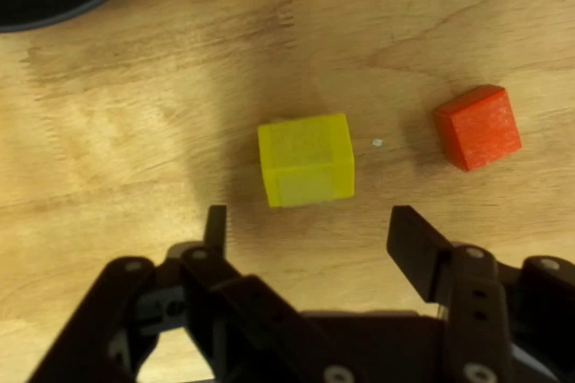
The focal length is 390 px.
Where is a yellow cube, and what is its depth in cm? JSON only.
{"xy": [304, 145], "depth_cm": 17.6}
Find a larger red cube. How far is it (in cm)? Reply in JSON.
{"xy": [475, 118], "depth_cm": 18.5}
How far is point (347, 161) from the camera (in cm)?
17.3
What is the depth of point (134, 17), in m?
0.187
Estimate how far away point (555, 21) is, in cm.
18.4
